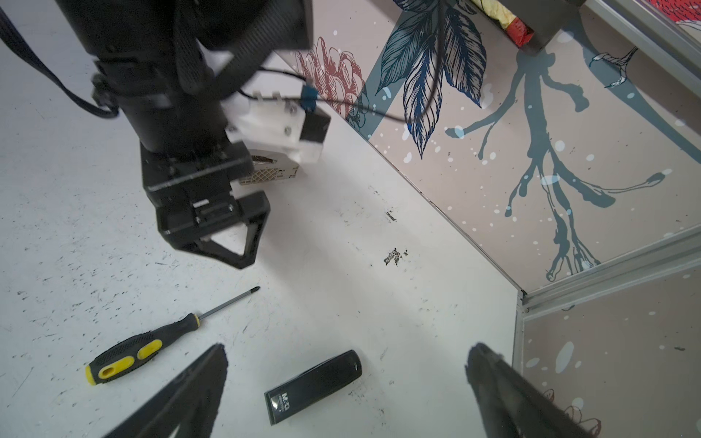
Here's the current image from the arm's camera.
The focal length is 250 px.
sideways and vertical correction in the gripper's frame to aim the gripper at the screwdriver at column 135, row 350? left: 19.3 cm; down: 11.1 cm
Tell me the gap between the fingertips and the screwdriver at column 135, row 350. 23.8 cm
